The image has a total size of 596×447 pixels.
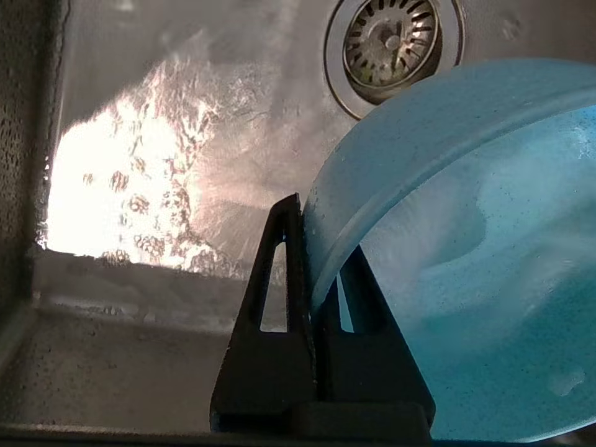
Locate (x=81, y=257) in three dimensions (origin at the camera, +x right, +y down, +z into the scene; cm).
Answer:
(-17.0, 2.6, 30.1)

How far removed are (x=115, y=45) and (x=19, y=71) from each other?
64 mm

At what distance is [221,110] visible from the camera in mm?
297

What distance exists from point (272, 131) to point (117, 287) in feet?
0.58

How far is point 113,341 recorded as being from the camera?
29.4cm

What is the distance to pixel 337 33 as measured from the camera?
0.985ft

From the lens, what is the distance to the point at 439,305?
19.0 cm

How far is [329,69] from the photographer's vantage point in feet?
1.01

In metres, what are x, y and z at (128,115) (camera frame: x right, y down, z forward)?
(-0.121, -0.077, 0.279)

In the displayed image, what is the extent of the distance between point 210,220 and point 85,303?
0.402ft

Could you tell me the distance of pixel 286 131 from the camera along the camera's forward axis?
12.46 inches

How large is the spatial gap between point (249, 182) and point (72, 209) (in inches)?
5.35

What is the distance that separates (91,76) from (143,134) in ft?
0.17

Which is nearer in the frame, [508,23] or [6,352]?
[6,352]

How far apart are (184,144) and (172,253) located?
0.289 ft

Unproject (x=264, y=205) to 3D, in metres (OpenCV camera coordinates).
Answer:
(-0.028, -0.014, 0.331)

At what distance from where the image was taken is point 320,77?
1.013 ft

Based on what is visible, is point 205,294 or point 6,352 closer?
point 6,352

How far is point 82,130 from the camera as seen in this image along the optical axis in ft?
0.90

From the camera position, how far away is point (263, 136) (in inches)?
12.32
